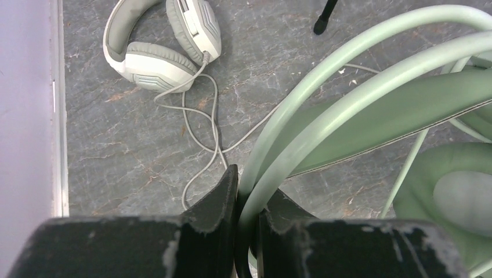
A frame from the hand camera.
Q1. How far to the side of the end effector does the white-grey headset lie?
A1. Left 4.8 in.

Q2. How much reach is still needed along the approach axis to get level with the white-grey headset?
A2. 8.7 in.

